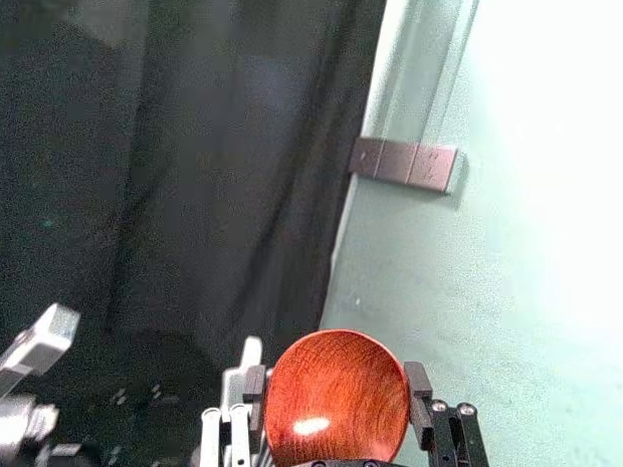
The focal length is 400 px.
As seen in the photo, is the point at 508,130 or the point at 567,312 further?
the point at 508,130

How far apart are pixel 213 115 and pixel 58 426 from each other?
605 millimetres

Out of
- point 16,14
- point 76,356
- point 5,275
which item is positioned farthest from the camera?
point 76,356

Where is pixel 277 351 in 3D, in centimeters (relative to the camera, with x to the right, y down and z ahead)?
(-8.6, 29.9, 100.6)

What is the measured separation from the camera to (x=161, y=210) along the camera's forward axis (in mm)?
819

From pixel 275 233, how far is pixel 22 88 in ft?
1.816

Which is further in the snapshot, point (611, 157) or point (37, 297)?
point (37, 297)

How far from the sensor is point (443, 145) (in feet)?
2.716

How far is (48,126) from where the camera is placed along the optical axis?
0.663 m

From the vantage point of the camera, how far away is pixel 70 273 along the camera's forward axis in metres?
0.754

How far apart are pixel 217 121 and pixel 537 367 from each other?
756mm

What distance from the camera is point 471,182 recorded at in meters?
0.780

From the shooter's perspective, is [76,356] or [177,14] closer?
[177,14]

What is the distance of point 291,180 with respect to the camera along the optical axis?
36.92 inches

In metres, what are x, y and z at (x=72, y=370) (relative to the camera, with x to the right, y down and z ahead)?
(-0.456, 0.262, 0.746)

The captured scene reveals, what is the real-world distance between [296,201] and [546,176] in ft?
1.695

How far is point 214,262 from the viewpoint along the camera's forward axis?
0.913m

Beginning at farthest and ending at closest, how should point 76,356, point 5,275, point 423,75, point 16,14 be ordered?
point 423,75, point 76,356, point 5,275, point 16,14

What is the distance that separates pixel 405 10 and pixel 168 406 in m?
0.922

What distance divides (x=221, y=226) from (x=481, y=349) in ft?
1.946

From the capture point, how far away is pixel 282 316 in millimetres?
1004

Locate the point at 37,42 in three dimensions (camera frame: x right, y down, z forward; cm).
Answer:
(-44.0, -30.7, 62.5)

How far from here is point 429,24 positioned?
858 millimetres
